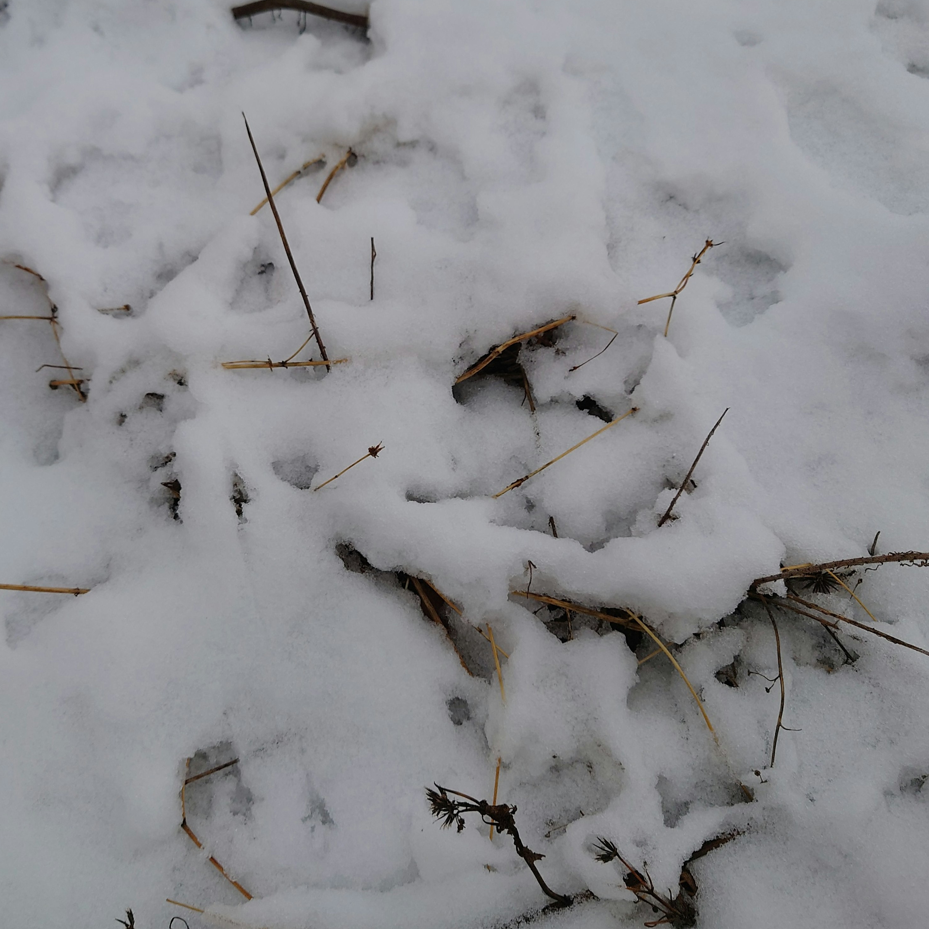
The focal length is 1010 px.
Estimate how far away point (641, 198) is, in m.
0.807
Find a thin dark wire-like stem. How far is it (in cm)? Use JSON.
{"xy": [289, 253], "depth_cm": 68.0}
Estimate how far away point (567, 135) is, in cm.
82.4
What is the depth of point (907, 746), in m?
0.626
